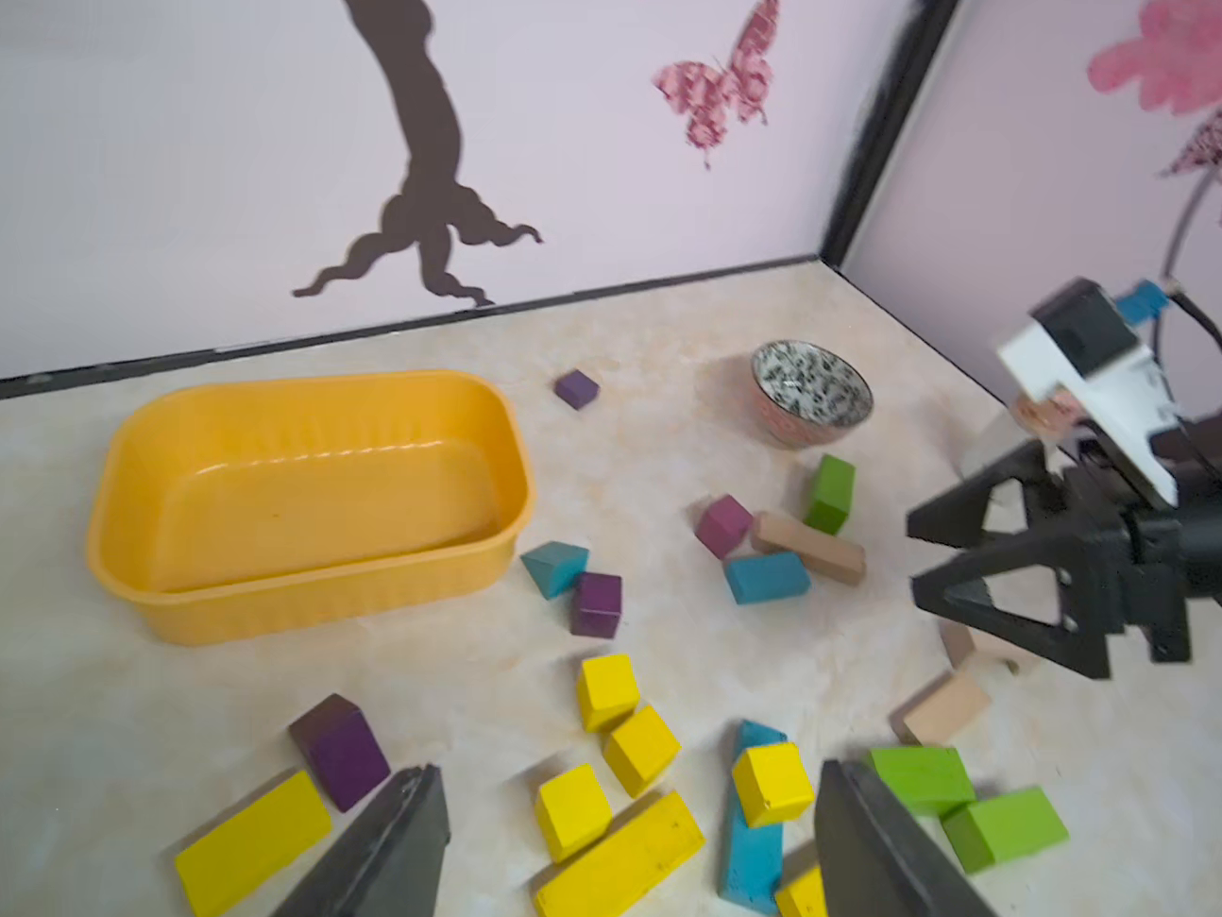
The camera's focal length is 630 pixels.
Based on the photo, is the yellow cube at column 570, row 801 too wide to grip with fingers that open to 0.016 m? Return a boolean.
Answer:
True
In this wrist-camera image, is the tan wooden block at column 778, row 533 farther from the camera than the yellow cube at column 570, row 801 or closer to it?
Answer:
Farther
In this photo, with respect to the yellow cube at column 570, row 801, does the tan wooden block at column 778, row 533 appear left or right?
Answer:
Right
